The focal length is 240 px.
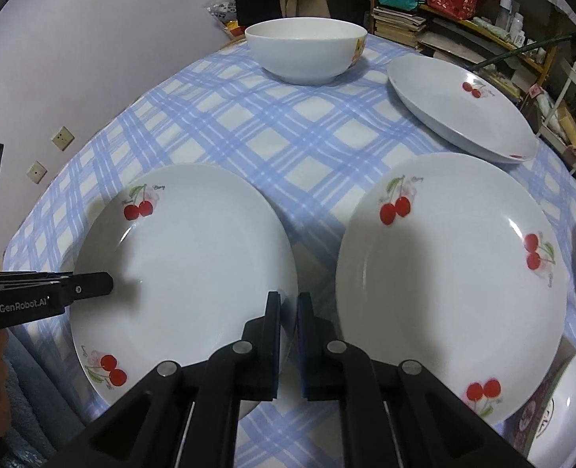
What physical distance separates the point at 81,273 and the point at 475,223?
0.983 feet

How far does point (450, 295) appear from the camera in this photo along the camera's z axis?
13.9cm

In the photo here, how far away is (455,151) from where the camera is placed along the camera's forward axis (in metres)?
0.168

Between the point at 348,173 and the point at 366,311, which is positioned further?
the point at 348,173

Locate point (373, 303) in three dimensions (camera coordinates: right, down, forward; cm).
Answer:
(4.9, 4.0, 13.0)

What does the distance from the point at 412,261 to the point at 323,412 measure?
113 mm

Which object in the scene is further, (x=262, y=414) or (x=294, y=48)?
(x=294, y=48)

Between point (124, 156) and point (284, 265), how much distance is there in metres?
0.249

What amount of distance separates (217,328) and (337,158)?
0.158 metres

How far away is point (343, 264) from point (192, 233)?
0.106 meters

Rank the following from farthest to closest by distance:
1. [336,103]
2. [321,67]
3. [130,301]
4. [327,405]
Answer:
[336,103]
[321,67]
[130,301]
[327,405]

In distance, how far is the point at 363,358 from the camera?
0.230 feet

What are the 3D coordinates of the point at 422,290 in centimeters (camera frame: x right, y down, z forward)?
(8.8, 3.7, 14.0)

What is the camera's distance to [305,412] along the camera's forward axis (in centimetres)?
12.3

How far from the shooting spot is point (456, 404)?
0.144 feet

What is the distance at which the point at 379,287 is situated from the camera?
0.443 feet

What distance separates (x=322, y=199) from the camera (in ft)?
0.586

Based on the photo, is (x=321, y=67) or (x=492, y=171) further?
(x=321, y=67)

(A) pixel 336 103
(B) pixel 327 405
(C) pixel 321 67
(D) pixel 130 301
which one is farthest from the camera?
(A) pixel 336 103

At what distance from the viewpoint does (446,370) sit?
115 mm

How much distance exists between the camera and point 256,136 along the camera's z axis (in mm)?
214

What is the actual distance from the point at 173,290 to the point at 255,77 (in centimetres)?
26.0

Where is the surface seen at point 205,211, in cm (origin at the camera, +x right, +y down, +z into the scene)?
(-5.8, -1.6, 16.5)
